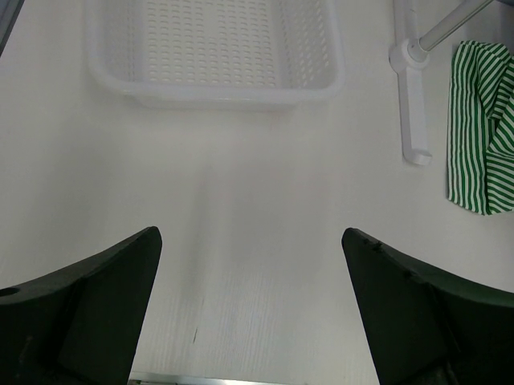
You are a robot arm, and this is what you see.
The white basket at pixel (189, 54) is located 34.8 cm from the end effector's fingertips.
